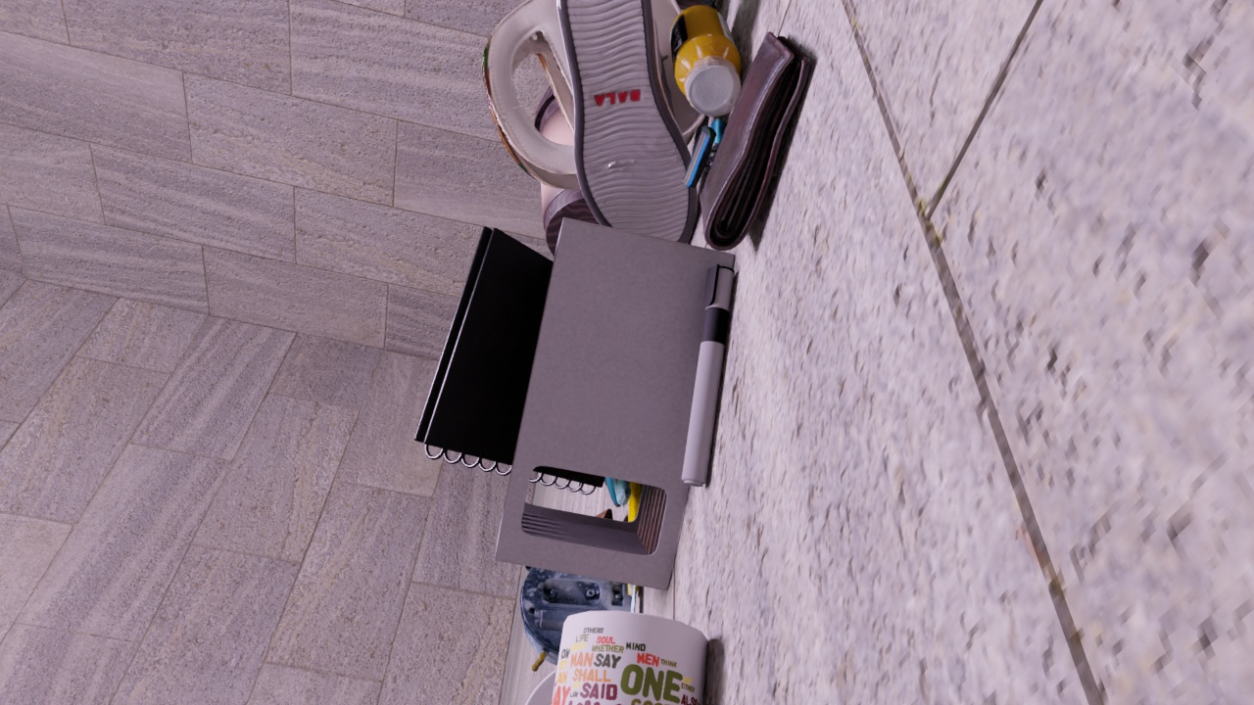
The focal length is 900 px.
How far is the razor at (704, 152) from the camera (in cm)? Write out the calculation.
Edges: (718, 117), (686, 187)
Actual span parallel to the image plane ≈ 5.6 cm
Span in the image = sqrt((718 - 686)^2 + (187 - 117)^2) = 77 px
Depth = focal length * actual span / span in the image = 900 * 5.6 / 77 = 65.5 cm
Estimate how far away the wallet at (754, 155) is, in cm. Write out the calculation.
Edges: (794, 44), (713, 249)
Actual span parallel to the image plane ≈ 13.5 cm
Span in the image = sqrt((794 - 713)^2 + (249 - 44)^2) = 220 px
Depth = focal length * actual span / span in the image = 900 * 13.5 / 220 = 55.2 cm
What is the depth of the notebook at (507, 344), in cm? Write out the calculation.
Edges: (501, 230), (501, 475)
Actual span parallel to the image plane ≈ 19.8 cm
Span in the image = 475 - 230 = 245 px
Depth = focal length * actual span / span in the image = 900 * 19.8 / 245 = 72.7 cm
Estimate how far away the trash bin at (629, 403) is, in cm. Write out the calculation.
Edges: (657, 239), (587, 577)
Actual span parallel to the image plane ≈ 24.6 cm
Span in the image = sqrt((657 - 587)^2 + (577 - 239)^2) = 345 px
Depth = focal length * actual span / span in the image = 900 * 24.6 / 345 = 64.2 cm
